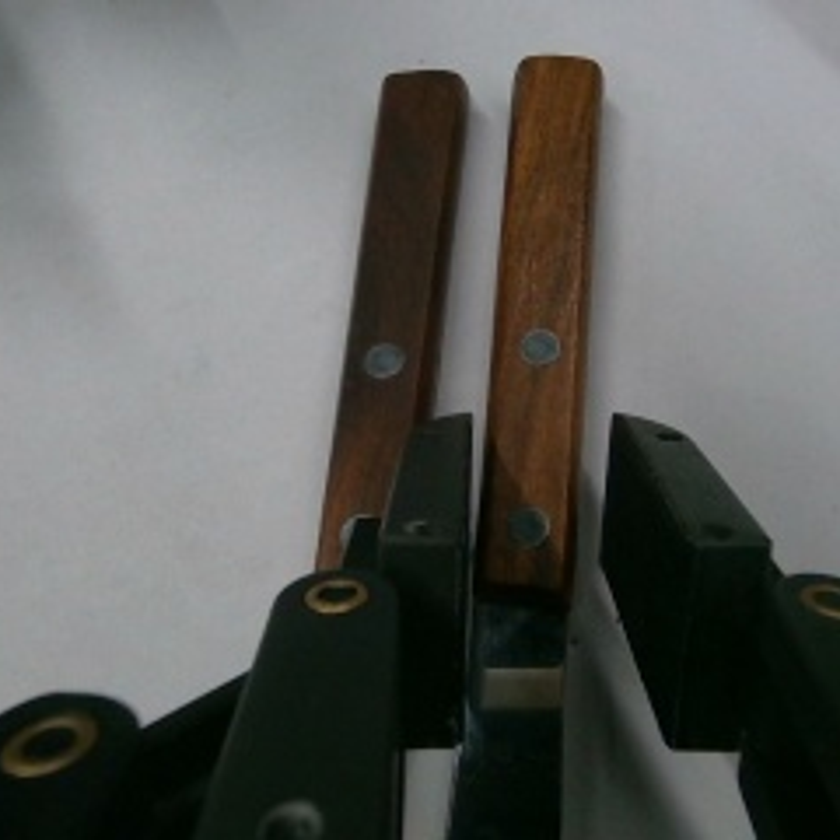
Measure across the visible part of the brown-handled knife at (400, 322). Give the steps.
Physical size ≈ 1.4 cm
Opposite edges: (350, 315), (440, 328)
Apparent size = √((440 - 350)² + (328 - 315)²) = 91 px
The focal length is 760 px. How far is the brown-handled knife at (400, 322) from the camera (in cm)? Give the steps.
Depth = focal length · physical size / apparent size = 760 · 1.4 / 91 = 11.7 cm
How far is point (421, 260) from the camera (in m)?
0.119
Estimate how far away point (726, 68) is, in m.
0.146
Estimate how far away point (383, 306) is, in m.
0.117
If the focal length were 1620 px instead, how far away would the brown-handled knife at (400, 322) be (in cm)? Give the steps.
Depth = focal length · physical size / apparent size = 1620 · 1.4 / 91 = 24.9 cm
